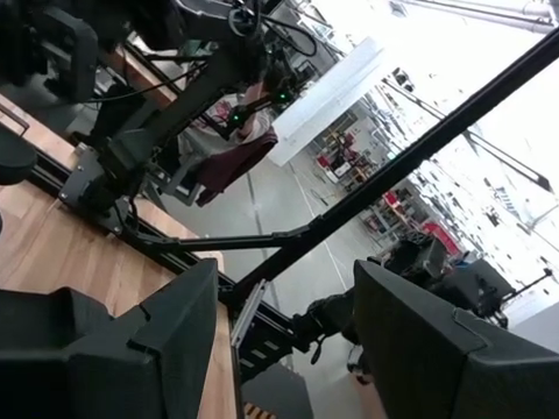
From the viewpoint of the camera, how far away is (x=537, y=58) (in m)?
0.649

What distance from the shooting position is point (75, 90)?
286 millimetres

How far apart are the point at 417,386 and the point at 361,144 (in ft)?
18.518

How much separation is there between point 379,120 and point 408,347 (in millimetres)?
5647

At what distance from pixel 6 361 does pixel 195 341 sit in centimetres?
4.7

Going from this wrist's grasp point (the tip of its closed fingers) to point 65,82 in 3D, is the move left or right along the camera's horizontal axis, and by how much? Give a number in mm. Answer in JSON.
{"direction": "left", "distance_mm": 169}

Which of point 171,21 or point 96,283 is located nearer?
point 171,21

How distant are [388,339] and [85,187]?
0.706 m

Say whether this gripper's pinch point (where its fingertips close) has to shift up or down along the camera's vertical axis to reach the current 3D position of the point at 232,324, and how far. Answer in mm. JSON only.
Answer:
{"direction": "down", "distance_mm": 230}

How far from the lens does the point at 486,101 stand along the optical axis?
67.7cm

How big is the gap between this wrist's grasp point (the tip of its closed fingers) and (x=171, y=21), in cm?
33.3

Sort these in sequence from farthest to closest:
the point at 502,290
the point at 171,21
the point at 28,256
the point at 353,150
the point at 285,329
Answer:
1. the point at 353,150
2. the point at 502,290
3. the point at 285,329
4. the point at 28,256
5. the point at 171,21

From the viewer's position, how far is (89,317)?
460mm

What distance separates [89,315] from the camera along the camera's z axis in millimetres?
461

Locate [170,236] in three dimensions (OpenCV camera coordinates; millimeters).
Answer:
(-247, 62, 841)

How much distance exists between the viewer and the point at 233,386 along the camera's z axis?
68.3 centimetres

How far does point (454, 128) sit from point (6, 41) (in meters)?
0.671

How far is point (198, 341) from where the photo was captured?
0.268 ft

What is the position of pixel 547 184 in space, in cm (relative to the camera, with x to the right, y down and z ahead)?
(260.5, -24.2, 379.6)

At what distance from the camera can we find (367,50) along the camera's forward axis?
16.108ft

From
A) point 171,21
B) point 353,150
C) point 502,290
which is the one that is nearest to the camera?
point 171,21

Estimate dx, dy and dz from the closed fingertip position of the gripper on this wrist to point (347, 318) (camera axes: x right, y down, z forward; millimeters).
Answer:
(163, 249, 828)

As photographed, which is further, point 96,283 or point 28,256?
point 96,283

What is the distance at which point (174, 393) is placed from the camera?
67 millimetres

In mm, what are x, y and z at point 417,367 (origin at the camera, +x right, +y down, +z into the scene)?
(25, 29, 70)

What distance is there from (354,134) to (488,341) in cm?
570.1

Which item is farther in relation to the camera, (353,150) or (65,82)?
(353,150)
